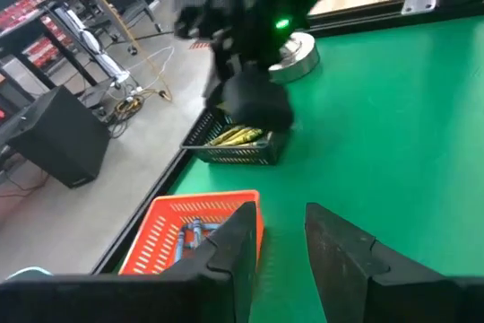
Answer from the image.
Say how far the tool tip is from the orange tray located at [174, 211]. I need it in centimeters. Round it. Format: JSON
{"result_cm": 30}

